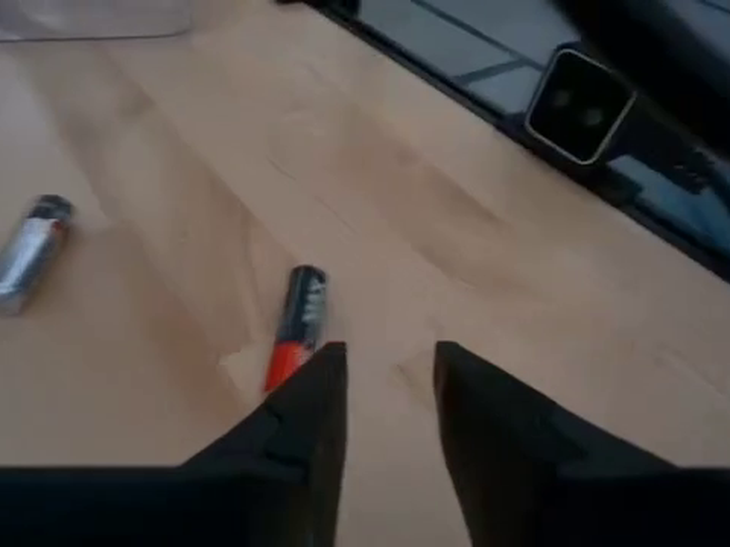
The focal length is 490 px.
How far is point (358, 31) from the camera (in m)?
0.330
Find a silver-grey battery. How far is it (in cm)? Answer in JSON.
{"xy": [23, 254], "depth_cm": 17.1}
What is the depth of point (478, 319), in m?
0.183
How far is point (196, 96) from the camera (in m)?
0.264
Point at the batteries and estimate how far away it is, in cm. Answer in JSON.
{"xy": [297, 322], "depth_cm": 16.1}
